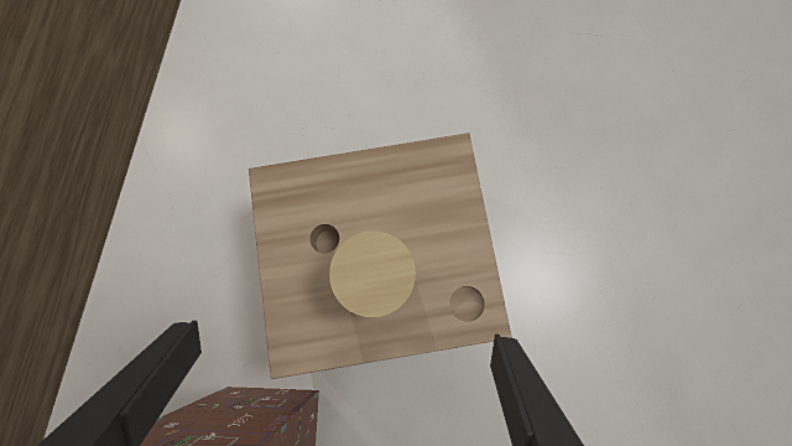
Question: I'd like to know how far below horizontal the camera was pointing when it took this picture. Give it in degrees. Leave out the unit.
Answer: 79

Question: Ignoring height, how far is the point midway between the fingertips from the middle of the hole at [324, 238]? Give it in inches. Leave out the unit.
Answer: 2

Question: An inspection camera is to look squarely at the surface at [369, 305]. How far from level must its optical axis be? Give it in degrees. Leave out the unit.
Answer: 90

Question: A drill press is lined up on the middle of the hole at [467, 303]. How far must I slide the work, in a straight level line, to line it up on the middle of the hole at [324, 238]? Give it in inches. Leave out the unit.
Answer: 3

